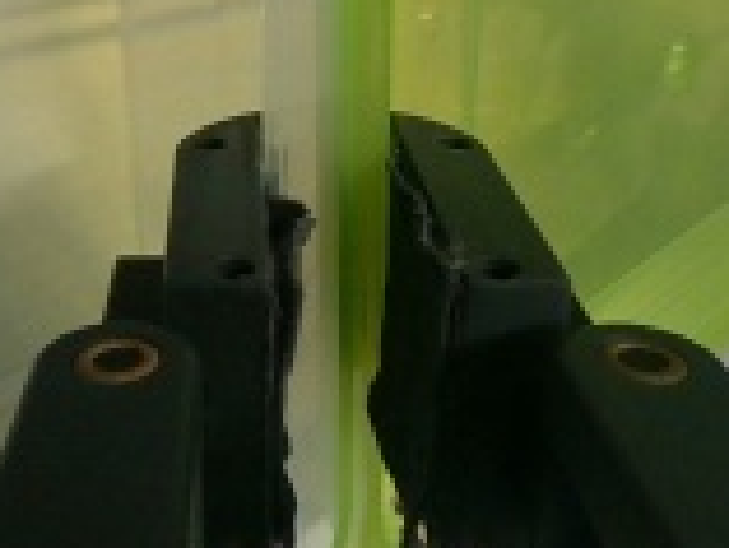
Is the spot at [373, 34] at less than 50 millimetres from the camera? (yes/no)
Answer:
no
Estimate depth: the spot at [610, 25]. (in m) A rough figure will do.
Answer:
around 0.18 metres
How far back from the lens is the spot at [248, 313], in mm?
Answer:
around 77 millimetres
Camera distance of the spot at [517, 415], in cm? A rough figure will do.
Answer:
around 8 centimetres
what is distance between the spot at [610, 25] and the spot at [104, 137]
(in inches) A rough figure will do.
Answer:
around 4 inches
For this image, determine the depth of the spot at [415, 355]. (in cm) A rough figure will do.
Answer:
around 8 centimetres
